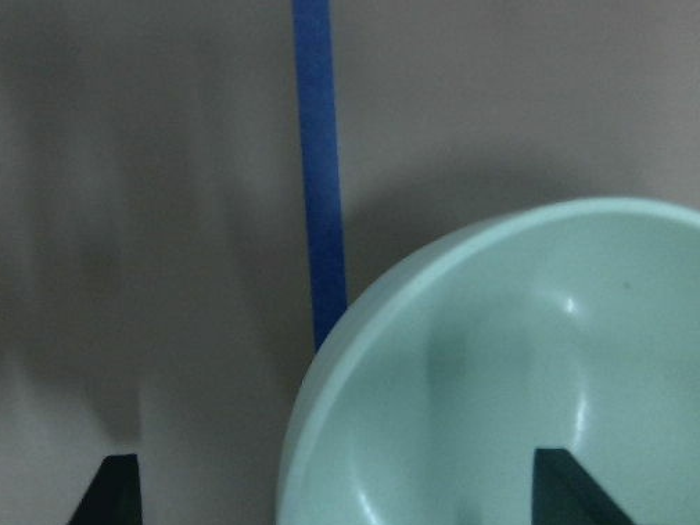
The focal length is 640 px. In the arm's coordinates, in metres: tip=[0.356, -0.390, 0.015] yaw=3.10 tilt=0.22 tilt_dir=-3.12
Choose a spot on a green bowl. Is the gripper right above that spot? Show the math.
Green bowl: at (557, 326)
Where the gripper would land: (327, 458)
Offset right in the picture ≈ 0.066 m
Offset up in the picture ≈ 0.030 m
Picture right, in the arm's axes = (cos(yaw), sin(yaw)) = (cos(3.10), sin(3.10)) = (-0.999, 0.042)
Picture up, in the arm's axes = (-sin(yaw), cos(yaw)) = (-0.042, -0.999)
Move = offset right · picture right + offset up · picture up = 0.066 · (-0.999, 0.042) + 0.030 · (-0.042, -0.999) = (-0.067, -0.027) m
New position = tip + move = (0.356, -0.390) + (-0.067, -0.027) = (0.289, -0.417) m
Length of the move = √((-0.067)² + (-0.027)²) = 0.072 m
Lined up (within 0.02 m)? 0.072 ≥ 0.02, so no
